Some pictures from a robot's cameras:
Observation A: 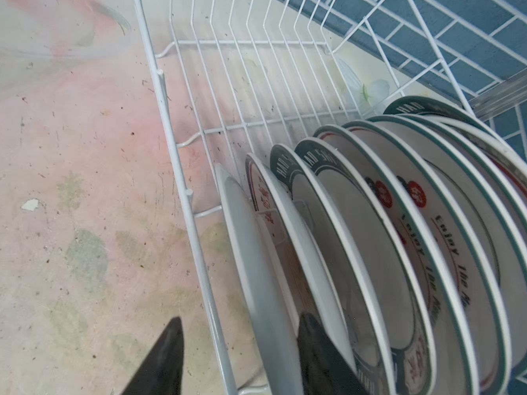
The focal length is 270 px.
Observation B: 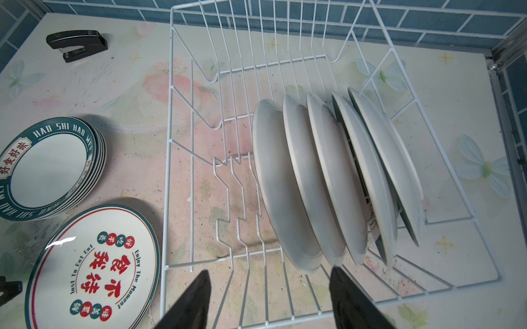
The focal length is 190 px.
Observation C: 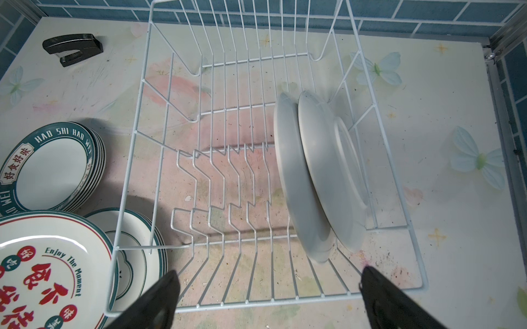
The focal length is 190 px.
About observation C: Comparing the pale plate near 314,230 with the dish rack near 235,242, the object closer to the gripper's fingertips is the pale plate.
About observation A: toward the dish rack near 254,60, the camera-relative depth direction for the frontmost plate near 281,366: farther
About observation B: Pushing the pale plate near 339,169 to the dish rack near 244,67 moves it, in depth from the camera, farther
